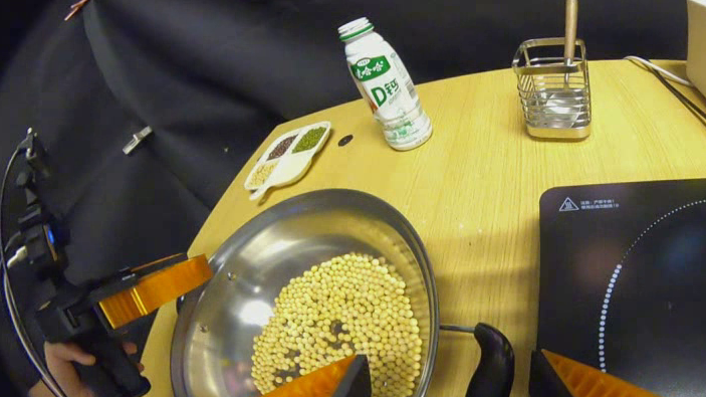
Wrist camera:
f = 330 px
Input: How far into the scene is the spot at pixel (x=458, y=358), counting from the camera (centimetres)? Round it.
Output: 20cm
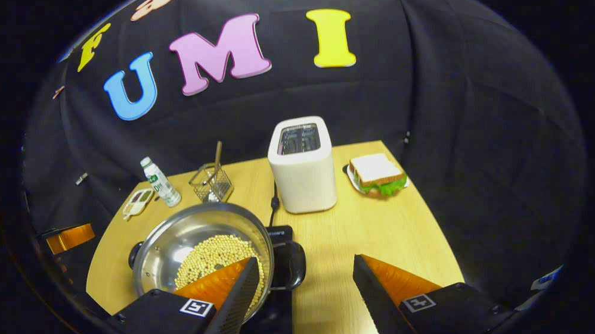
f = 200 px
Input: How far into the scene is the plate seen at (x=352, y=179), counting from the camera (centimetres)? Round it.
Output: 47cm
